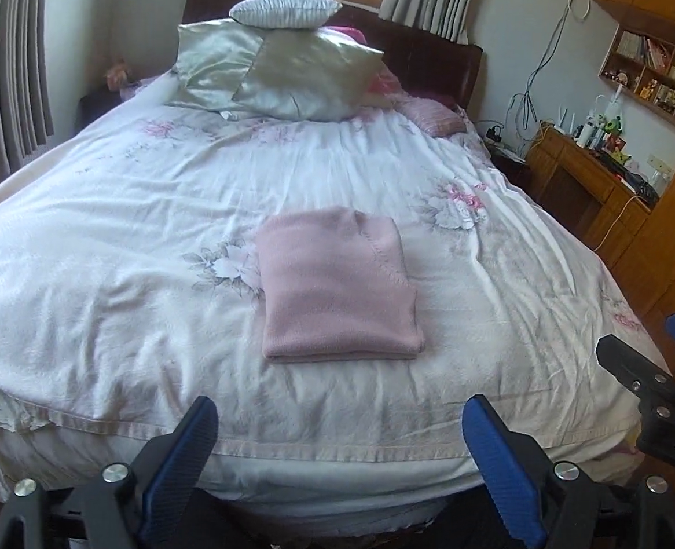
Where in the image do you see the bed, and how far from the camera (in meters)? (109, 267), 0.439m
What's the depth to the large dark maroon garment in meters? This photo doesn't show any large dark maroon garment.
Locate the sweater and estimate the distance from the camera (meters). (337, 291), 0.488m
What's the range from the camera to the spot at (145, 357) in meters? 0.380m
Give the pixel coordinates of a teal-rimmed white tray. I don't see the teal-rimmed white tray anywhere in the frame.
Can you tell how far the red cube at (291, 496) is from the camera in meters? I don't see a red cube.
